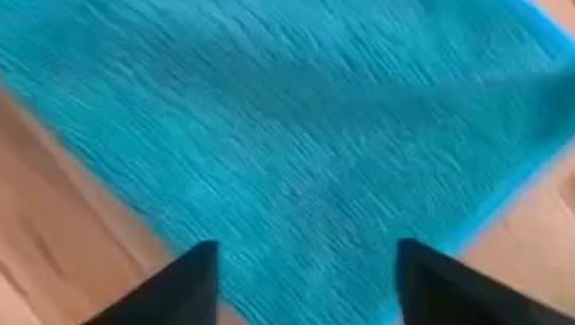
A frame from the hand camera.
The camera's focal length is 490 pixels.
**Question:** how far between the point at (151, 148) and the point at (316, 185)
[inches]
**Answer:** 2.4 inches.

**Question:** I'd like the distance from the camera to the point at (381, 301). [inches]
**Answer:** 7.0 inches.

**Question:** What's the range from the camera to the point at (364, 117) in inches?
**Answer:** 6.9 inches.

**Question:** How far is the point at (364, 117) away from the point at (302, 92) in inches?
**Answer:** 0.9 inches.

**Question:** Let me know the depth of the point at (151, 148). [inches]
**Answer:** 6.8 inches.

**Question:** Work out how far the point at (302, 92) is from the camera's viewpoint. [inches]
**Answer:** 6.8 inches.

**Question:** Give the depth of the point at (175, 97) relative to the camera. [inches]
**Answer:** 6.8 inches.

